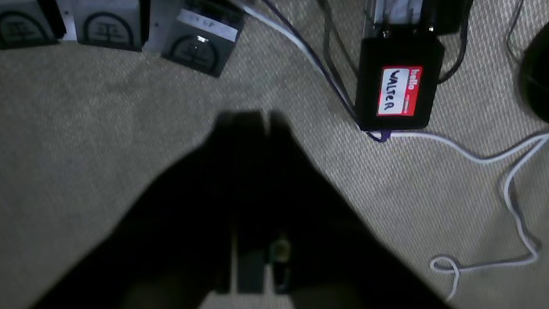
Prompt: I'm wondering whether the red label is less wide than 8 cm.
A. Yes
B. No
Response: A

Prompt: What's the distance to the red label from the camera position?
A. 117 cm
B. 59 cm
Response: B

